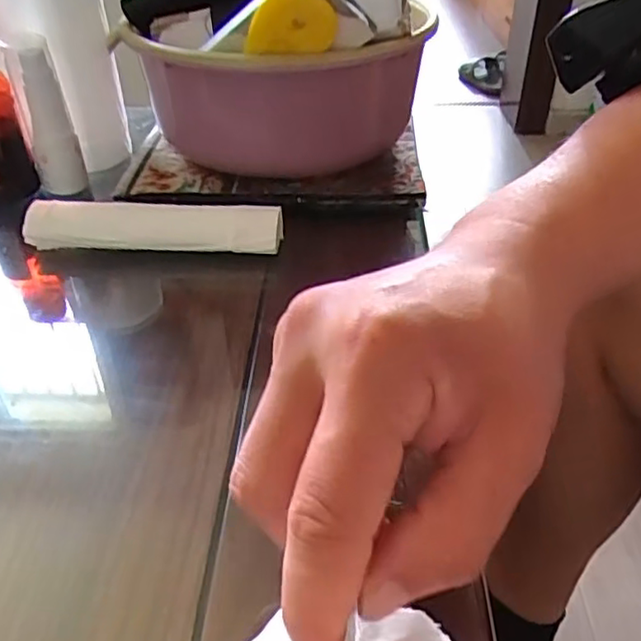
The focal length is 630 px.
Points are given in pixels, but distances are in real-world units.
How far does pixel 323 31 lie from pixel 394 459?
266 millimetres

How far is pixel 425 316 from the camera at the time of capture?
16.6cm

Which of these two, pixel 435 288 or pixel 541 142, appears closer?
pixel 435 288

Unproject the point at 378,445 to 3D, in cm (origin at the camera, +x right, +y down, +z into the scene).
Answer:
(1.4, 3.1, 15.8)

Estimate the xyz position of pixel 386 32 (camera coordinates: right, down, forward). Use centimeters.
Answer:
(3.8, -16.7, 36.3)

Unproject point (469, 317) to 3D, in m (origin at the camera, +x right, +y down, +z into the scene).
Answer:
(0.040, -0.001, 0.170)

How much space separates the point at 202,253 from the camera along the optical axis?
0.36m

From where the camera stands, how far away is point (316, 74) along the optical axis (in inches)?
13.98

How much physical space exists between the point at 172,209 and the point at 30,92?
0.12 meters

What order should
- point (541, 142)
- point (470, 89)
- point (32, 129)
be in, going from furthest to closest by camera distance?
point (470, 89) → point (541, 142) → point (32, 129)

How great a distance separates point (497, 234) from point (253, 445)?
0.361 feet

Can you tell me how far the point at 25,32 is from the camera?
1.281ft

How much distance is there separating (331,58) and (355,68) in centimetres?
1.6

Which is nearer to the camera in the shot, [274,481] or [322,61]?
[274,481]

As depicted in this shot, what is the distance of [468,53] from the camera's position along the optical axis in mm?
2413

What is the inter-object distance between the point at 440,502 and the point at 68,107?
1.172ft

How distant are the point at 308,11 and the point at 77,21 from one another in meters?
0.17

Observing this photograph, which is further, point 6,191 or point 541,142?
point 541,142

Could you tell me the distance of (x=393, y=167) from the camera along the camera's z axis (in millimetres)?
428

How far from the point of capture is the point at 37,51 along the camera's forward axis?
1.235 feet

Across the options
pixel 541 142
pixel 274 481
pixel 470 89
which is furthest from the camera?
pixel 470 89

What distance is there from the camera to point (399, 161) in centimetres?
43.3

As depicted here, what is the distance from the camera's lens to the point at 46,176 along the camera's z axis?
41.6cm
